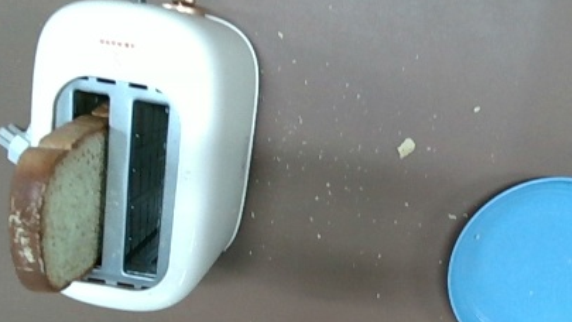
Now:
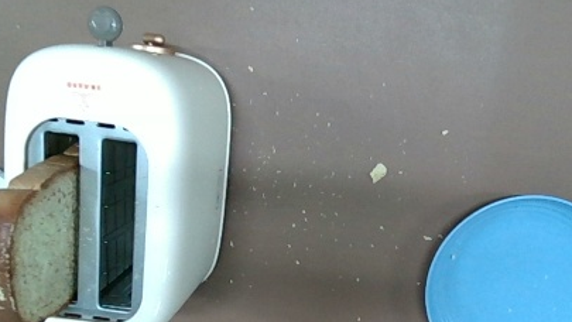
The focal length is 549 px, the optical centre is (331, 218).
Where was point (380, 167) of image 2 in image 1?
[408, 142]
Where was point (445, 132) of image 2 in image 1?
[477, 108]
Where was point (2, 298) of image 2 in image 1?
[31, 260]
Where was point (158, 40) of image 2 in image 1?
[189, 0]
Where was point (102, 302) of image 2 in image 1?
[126, 268]
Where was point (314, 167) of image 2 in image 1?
[340, 139]
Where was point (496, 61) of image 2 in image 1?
[534, 37]
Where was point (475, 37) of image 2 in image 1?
[514, 11]
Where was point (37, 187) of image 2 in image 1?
[68, 146]
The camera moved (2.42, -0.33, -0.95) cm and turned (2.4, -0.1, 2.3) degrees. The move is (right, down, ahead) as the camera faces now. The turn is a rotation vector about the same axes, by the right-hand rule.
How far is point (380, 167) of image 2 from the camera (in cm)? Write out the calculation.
Same point in image 1: (408, 142)
Lens distortion: small
With the camera's turn undone = (408, 142) rotated by (-2.4, 0.1, -2.3) degrees = (406, 162)
Parallax in x = 406 - 380 = 26 px
Pixels from centre = 406 - 331 = 75 px
Depth = (focal length * move right - pixels from centre * move ahead) / parallax = (549 * 2.42 - 75 * (-0.95)) / 26 = (1328.58 - (-71.25)) / 26 = 1399.83 / 26 = 53.8 cm
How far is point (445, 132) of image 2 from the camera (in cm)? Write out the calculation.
Same point in image 1: (477, 108)
Lens distortion: small
With the camera's turn undone = (477, 108) rotated by (-2.4, 0.1, -2.3) degrees = (473, 126)
Parallax in x = 473 - 445 = 28 px
Pixels from centre = 473 - 331 = 142 px
Depth = (focal length * move right - pixels from centre * move ahead) / parallax = (549 * 2.42 - 142 * (-0.95)) / 28 = (1328.58 - (-134.9)) / 28 = 1463.48 / 28 = 52.3 cm
